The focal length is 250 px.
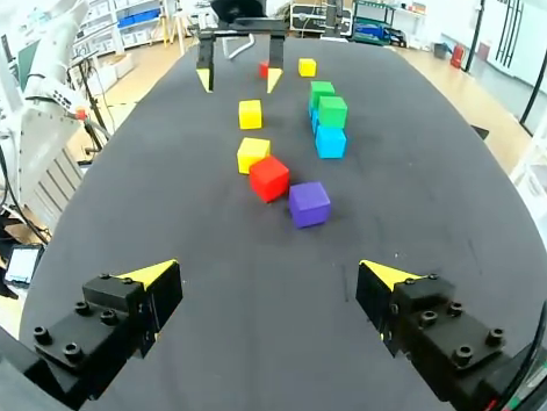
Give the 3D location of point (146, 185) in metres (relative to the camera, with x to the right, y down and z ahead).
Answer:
(-0.154, -0.022, 0.271)

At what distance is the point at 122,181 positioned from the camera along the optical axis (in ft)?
0.897

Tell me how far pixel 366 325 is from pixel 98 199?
1.065ft

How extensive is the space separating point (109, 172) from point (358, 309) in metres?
0.339

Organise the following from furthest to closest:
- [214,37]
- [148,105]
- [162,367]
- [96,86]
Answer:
[96,86] > [148,105] > [214,37] > [162,367]

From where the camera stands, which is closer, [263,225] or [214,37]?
[263,225]

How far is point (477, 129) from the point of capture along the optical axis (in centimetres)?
68.5

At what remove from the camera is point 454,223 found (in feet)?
0.756

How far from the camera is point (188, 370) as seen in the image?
151 mm

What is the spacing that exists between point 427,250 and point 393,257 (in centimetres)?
4.3

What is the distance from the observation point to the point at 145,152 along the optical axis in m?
0.308

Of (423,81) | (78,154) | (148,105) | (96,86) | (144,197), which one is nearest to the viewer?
(144,197)

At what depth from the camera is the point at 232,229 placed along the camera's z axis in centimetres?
23.5

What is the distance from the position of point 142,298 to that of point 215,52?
0.687 m

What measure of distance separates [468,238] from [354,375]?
0.645ft

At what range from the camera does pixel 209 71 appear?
310 millimetres

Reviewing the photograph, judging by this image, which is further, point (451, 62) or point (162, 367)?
point (451, 62)

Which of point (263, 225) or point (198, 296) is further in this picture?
point (263, 225)

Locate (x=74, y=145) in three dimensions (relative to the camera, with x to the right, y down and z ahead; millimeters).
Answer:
(-1787, -473, 1617)

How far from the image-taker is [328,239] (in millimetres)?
227

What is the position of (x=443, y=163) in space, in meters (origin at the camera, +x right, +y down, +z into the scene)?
(0.248, -0.055, 0.293)

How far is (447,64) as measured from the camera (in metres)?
2.988

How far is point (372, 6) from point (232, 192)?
4409 millimetres
